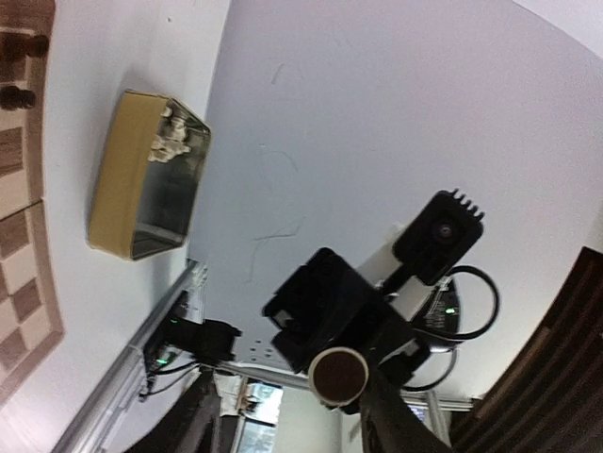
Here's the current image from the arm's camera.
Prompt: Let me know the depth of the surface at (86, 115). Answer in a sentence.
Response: The range from the camera to the surface at (86, 115) is 9.6 inches.

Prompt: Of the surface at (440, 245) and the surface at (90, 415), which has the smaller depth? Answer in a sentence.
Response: Of the surface at (440, 245) and the surface at (90, 415), nearest the camera position is the surface at (440, 245).

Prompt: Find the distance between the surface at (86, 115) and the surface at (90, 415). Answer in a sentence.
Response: A string stretched from the surface at (86, 115) to the surface at (90, 415) would measure 15.2 inches.

